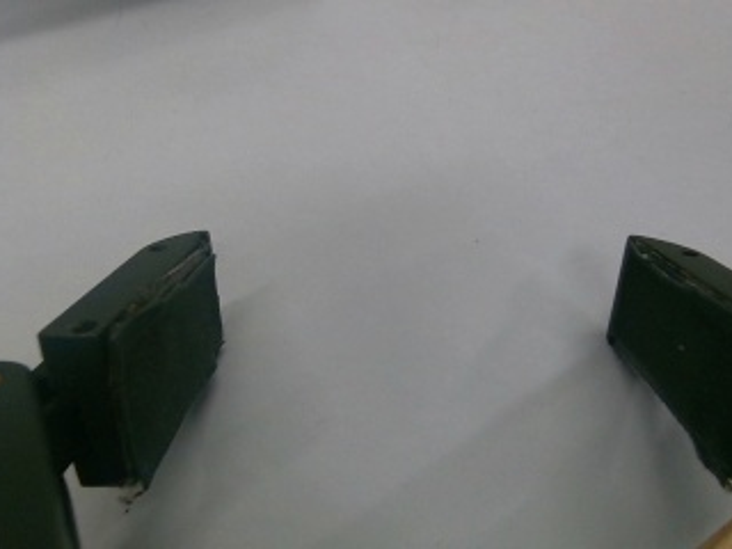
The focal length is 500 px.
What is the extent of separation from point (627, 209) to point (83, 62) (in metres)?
0.165

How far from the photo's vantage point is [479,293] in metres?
0.109

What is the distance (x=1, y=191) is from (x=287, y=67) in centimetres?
8.5

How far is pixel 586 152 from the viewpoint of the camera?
13.3 cm

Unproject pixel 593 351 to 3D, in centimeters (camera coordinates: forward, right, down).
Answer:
(10.1, 4.7, 1.6)

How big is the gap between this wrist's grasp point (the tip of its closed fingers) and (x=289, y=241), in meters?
0.034

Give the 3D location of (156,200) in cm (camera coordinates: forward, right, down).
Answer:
(12.5, -5.2, -1.8)

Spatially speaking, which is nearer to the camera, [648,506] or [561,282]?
[648,506]

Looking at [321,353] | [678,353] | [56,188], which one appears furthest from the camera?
[56,188]

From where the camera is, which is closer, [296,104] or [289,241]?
[289,241]

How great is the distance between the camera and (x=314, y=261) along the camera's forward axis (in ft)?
0.373

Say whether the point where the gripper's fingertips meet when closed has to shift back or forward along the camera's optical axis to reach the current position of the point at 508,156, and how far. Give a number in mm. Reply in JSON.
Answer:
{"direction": "forward", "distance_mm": 21}

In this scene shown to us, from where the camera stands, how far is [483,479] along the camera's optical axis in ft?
0.286

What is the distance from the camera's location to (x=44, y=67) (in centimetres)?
15.6

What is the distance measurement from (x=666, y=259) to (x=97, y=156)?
5.30 inches

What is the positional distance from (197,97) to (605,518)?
145 mm

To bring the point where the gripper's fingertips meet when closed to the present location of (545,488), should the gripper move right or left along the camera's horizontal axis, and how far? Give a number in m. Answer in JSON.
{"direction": "right", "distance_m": 0.018}

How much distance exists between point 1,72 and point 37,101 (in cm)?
2.1

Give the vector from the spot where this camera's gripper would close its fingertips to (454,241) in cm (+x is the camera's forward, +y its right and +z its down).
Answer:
(0.6, 0.7, -1.0)

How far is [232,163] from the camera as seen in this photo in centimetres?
13.2

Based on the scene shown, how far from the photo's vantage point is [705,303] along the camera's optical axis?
64 millimetres

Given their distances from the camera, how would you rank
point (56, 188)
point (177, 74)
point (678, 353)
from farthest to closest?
point (177, 74)
point (56, 188)
point (678, 353)

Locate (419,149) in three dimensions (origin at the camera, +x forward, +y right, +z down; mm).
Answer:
(134, 15, -34)

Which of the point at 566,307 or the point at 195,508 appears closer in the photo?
the point at 195,508

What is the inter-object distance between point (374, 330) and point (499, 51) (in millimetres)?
110

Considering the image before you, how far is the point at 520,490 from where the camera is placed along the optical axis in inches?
3.39

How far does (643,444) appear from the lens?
0.295 ft
